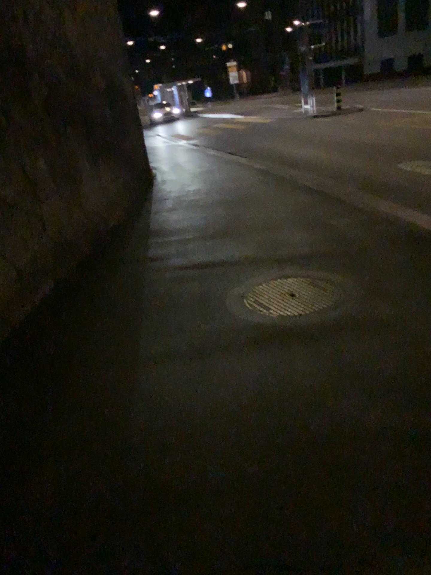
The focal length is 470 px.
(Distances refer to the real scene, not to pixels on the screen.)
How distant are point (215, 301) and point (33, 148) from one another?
2.17 metres

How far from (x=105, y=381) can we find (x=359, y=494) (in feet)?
4.92

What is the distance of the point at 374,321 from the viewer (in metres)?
2.99

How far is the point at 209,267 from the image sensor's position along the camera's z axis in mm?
4258

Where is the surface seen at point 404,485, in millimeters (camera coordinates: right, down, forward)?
(708, 761, 1756)

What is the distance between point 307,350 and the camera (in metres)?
2.76

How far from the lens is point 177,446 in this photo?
2100 mm

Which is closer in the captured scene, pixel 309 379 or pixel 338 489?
pixel 338 489

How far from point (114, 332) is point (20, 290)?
96cm

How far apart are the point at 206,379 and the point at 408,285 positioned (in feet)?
5.91

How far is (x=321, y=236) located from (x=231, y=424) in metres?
2.96

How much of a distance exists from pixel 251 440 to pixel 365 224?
11.3 ft

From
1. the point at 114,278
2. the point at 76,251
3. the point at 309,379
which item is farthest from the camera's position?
the point at 76,251

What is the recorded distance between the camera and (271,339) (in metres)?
2.93

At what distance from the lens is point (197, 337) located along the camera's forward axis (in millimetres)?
3057

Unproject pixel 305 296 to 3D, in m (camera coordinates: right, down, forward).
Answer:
(0.67, 0.11, 3.46)

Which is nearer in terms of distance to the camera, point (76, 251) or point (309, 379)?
point (309, 379)

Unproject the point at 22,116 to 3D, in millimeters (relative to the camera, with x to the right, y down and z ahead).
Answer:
(-1633, -1397, 4000)

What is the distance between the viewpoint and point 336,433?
2053 millimetres

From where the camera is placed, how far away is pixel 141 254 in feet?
15.9

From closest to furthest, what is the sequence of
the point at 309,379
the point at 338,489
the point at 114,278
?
the point at 338,489 < the point at 309,379 < the point at 114,278

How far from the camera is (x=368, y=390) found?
7.58 ft
